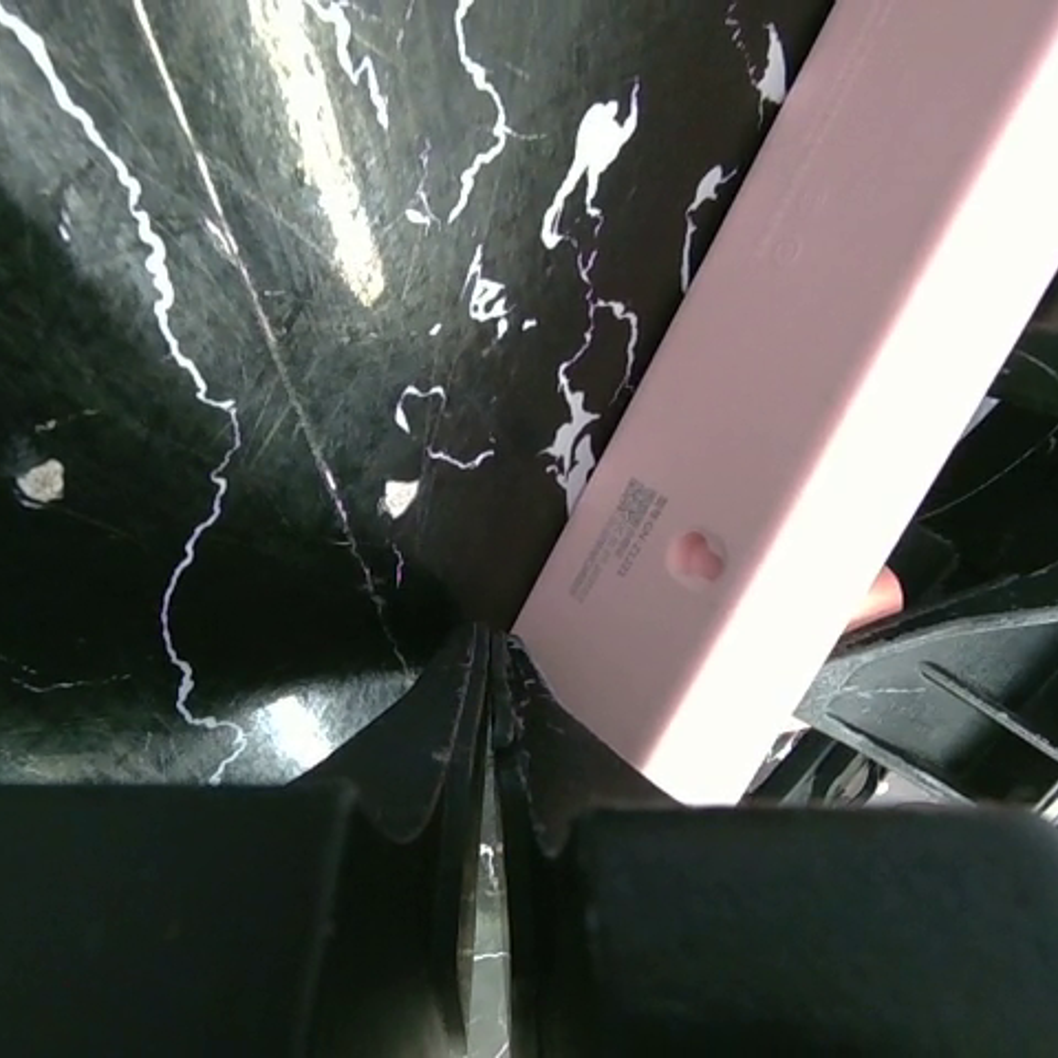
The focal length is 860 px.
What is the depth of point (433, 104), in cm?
9.6
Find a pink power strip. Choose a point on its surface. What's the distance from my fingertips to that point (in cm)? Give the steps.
Where the fingertips would meet: at (486, 648), depth ≈ 14.9 cm
Pink power strip: at (946, 144), depth ≈ 11.0 cm
Ahead = object depth - fingertip depth = 11.0 - 14.9 = -3.9 cm
Right of the fingertips ≈ 6.0 cm
Down from the fingertips ≈ -7.0 cm
Distance = sqrt(ahead^2 + right^2 + down^2) = sqrt((-3.9)^2 + 6.0^2 + (-7.0)^2) = 10.0 cm
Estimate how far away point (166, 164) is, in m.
0.080
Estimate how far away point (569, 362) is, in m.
0.135
